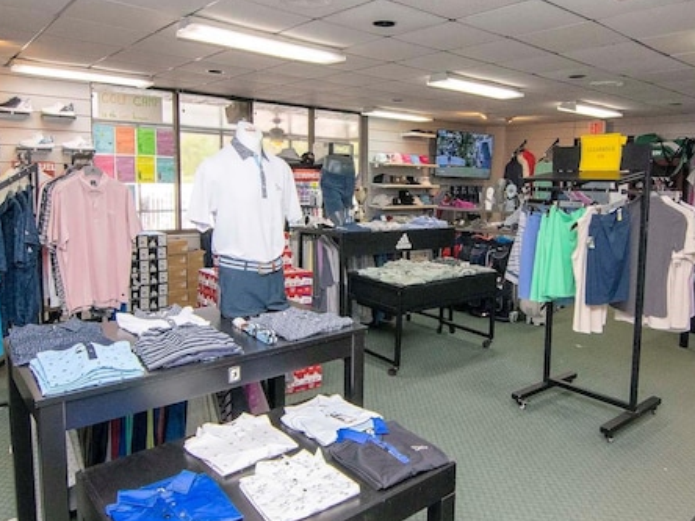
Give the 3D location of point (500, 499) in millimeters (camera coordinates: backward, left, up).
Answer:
(-2931, -809, -1261)

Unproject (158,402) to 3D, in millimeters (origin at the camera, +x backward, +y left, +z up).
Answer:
(-2081, 678, -514)

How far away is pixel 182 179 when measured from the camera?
706 cm

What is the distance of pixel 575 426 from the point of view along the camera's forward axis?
12.5ft

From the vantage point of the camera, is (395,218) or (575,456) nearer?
(575,456)

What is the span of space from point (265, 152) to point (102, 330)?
1.30 metres

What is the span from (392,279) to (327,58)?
2008 mm

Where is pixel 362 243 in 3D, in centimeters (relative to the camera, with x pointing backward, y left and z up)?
(-546, -15, 17)

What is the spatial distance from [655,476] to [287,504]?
2549 mm

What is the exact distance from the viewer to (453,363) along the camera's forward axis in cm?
504

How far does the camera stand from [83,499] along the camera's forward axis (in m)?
1.77

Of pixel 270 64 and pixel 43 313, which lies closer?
pixel 43 313

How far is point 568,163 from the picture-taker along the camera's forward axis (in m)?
3.91

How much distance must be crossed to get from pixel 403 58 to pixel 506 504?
3.57 metres

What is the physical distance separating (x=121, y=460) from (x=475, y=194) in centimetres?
877

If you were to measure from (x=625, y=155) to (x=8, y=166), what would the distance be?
5651 mm

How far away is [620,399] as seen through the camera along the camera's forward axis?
410 cm

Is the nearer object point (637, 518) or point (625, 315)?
point (637, 518)

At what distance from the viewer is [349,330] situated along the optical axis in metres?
2.55

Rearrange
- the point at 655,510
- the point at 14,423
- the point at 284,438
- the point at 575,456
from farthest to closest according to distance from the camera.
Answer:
the point at 575,456, the point at 655,510, the point at 14,423, the point at 284,438

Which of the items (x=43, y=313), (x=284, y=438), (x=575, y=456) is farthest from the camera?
(x=43, y=313)

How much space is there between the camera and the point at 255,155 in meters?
3.10

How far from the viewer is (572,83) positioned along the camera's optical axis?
567cm
